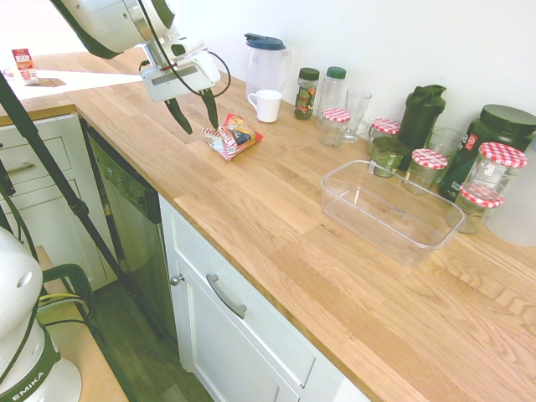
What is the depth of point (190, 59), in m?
0.70
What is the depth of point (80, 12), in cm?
52.5
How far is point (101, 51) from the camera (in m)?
0.61
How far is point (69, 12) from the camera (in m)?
0.51
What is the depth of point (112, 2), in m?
0.57
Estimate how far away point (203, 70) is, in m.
0.71
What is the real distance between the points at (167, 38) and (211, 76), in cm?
11.7
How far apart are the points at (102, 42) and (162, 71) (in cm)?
15.4
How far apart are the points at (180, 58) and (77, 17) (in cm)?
21.3
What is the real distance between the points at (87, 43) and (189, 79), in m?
0.21
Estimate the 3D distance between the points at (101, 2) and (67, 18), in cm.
8.2
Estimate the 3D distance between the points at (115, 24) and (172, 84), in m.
0.19
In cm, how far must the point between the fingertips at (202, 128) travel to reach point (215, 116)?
5.5
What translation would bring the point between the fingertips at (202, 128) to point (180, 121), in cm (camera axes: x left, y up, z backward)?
5.5, 1.9, 0.2
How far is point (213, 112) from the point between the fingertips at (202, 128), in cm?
6.2
